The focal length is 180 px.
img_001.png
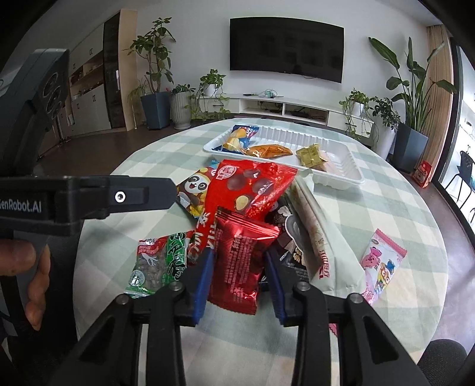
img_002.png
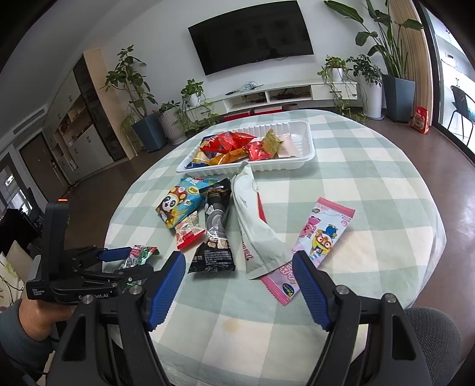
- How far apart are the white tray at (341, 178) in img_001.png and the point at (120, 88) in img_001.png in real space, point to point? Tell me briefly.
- They're about 123.6 in apart.
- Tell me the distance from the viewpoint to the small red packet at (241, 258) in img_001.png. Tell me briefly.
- 4.3 in.
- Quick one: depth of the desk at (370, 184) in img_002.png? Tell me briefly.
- It's about 8.6 in away.
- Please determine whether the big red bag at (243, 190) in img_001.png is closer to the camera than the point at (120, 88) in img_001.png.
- yes
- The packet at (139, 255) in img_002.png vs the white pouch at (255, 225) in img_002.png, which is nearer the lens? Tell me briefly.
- Pretty sure it's the white pouch.
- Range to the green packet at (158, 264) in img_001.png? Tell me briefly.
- I'd say 5.6 in.
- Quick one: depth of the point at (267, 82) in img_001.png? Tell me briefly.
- It's 70.6 in away.
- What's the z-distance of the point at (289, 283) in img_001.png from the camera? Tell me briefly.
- It's roughly 3.2 in from the lens.
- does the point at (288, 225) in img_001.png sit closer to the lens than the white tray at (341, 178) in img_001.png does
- yes
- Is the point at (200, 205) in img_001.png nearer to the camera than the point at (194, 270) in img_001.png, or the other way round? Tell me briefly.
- Closer: the point at (194, 270) in img_001.png
